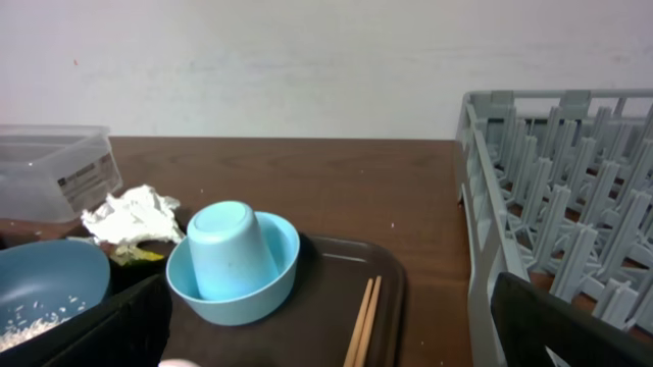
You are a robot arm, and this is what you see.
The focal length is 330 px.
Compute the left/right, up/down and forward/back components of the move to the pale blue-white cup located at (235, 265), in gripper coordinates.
left 2.8in, down 4.0in and forward 5.6in
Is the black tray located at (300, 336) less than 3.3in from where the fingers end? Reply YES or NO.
NO
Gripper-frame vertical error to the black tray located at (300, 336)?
down 6.3in
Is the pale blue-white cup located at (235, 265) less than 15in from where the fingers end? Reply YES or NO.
YES
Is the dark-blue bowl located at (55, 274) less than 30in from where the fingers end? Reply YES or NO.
YES
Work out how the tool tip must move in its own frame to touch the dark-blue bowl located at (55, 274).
left 11.1in, down 6.3in and forward 7.8in
